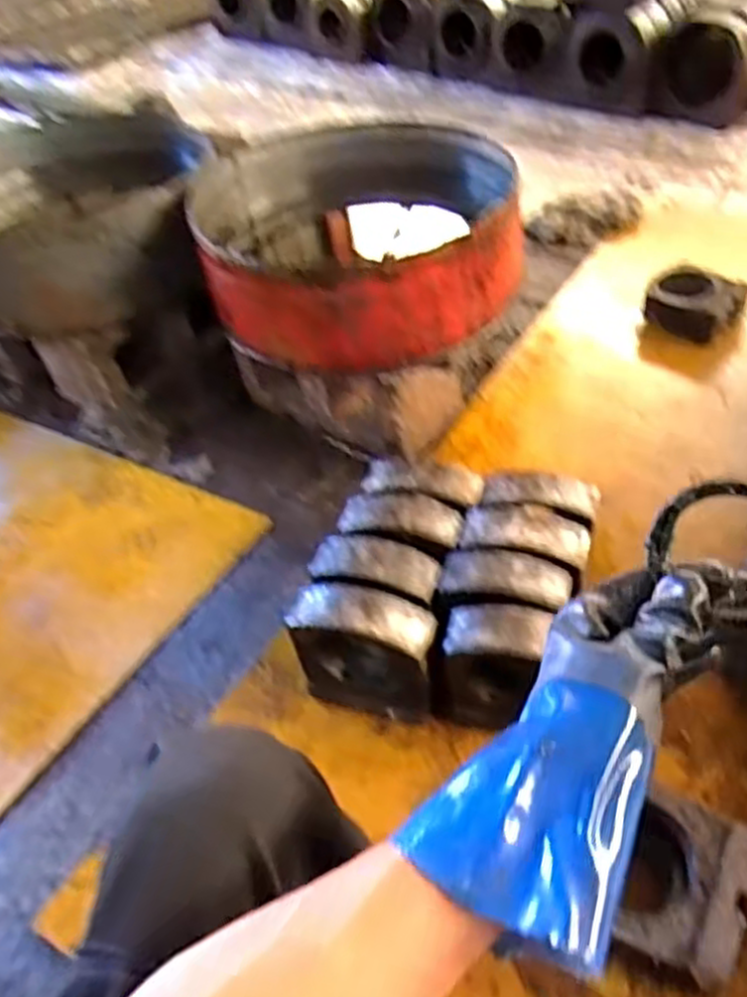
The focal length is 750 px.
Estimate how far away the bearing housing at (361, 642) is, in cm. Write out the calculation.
Edge pixels: (286, 625), (436, 625)
Actual size ≈ 19.6 cm
Size in the image = 436 - 286 = 150 px
Depth = focal length × actual size / size in the image = 750 × 19.6 / 150 = 98.0 cm
